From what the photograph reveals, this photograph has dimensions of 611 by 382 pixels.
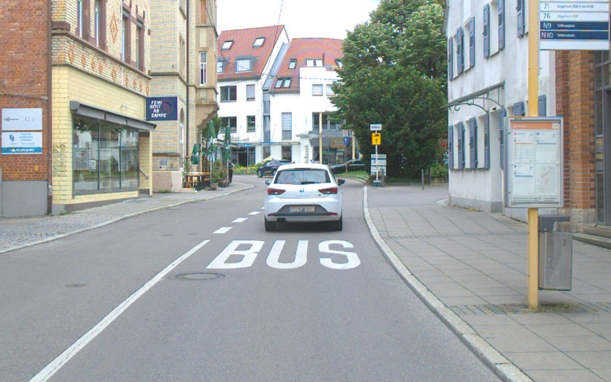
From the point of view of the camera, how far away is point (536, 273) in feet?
26.1

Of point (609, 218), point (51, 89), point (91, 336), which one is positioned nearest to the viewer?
point (91, 336)

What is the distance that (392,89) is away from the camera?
134 feet

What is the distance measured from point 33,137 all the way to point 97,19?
5.00 meters

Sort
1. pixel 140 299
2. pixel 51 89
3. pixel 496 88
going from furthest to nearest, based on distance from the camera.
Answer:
pixel 51 89
pixel 496 88
pixel 140 299

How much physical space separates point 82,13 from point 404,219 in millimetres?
11979

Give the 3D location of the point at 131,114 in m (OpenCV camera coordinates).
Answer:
(-6.46, -2.70, 28.24)

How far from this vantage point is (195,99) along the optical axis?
42.5 metres

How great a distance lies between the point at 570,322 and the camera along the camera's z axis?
7294mm

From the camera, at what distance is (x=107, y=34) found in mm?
25382

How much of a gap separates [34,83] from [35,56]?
0.74 metres

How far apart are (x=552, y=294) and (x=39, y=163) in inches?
652

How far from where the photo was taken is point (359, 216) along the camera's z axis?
72.1ft

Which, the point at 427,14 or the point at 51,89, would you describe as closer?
the point at 51,89

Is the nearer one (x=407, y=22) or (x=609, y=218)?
(x=609, y=218)

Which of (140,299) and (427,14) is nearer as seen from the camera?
(140,299)

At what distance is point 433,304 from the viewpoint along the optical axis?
837cm

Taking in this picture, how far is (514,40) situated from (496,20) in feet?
7.08

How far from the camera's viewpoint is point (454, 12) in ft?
80.4

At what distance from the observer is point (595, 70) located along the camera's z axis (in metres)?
14.3

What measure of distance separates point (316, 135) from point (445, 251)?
201ft

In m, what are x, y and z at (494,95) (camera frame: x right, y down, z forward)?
(4.75, -2.31, 19.69)

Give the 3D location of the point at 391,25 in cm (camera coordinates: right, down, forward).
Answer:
(661, -1210, 5934)
